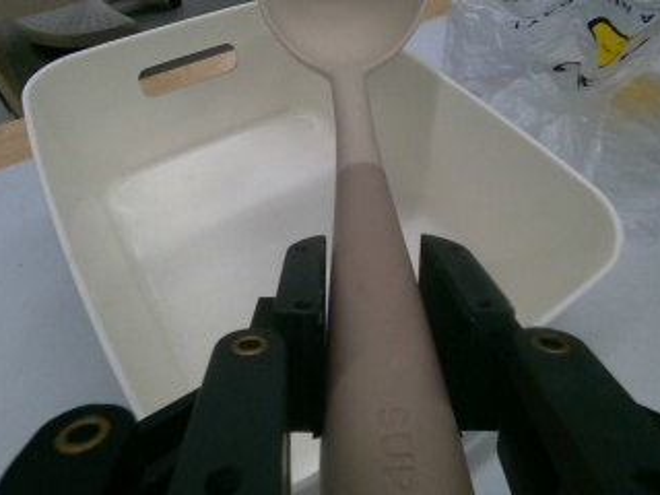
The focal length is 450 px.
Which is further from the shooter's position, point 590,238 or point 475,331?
point 590,238

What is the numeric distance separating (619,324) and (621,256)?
0.175 feet

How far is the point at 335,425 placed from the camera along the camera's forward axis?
6.6cm

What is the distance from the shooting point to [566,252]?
0.692 feet

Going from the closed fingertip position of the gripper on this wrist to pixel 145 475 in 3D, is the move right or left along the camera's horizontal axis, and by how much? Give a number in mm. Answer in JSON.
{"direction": "left", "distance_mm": 34}

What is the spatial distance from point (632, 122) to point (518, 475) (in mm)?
402

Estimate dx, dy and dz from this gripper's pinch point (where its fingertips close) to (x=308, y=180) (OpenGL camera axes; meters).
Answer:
(-0.025, 0.056, -0.214)

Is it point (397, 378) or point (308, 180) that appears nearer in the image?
point (397, 378)

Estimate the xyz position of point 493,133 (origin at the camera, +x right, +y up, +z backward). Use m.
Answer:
(0.084, 0.059, -0.230)

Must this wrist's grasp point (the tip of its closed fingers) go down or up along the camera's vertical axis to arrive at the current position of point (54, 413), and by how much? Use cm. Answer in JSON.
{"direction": "down", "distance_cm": 7.9}

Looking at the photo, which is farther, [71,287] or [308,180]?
[308,180]

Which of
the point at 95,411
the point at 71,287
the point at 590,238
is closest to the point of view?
the point at 95,411

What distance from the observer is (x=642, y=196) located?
0.319m

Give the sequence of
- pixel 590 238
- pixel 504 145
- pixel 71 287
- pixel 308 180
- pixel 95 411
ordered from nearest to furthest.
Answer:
pixel 95 411 → pixel 590 238 → pixel 504 145 → pixel 71 287 → pixel 308 180

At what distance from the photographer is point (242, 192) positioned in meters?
0.321

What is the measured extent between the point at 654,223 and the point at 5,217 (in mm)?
449

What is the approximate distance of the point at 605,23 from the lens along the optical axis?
0.385 meters

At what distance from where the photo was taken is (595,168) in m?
0.337

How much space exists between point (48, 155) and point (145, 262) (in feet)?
0.287

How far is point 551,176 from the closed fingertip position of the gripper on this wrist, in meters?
0.141

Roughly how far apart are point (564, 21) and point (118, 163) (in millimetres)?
405

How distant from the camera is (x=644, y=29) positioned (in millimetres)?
358

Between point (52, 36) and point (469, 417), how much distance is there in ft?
6.070

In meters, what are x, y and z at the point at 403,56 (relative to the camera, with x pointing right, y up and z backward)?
(0.043, 0.113, -0.265)

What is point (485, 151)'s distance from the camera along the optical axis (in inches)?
9.41

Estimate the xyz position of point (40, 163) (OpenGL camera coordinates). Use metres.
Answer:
(-0.132, 0.038, -0.202)

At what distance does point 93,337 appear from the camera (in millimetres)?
256
